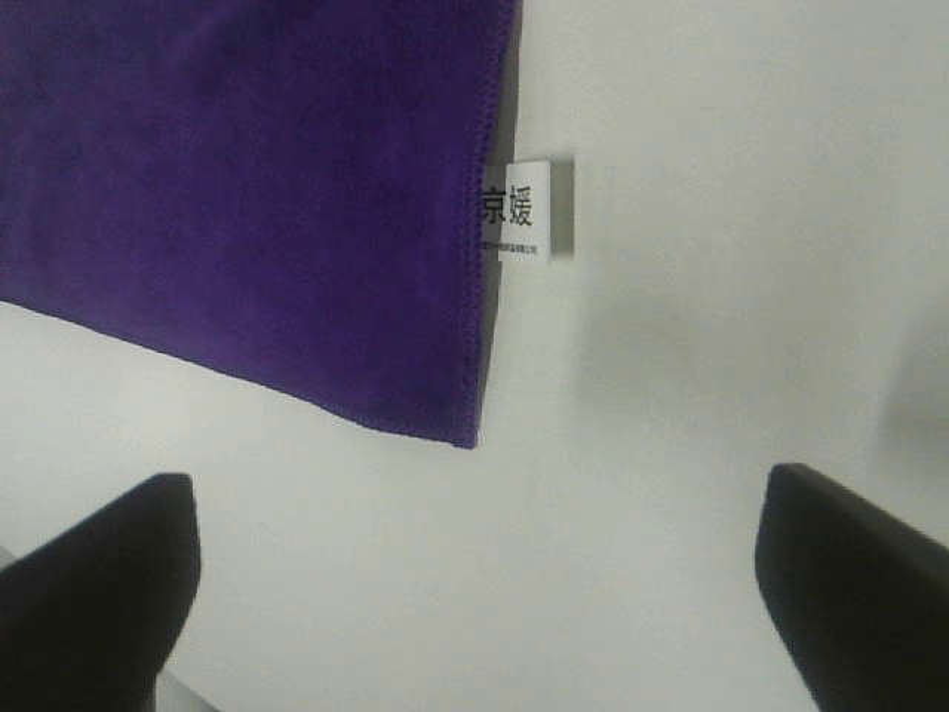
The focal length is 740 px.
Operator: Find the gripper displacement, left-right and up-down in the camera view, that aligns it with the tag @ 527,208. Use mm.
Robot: Right by 13 mm, up by 38 mm.
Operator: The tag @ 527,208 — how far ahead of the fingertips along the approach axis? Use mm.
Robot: 67 mm.
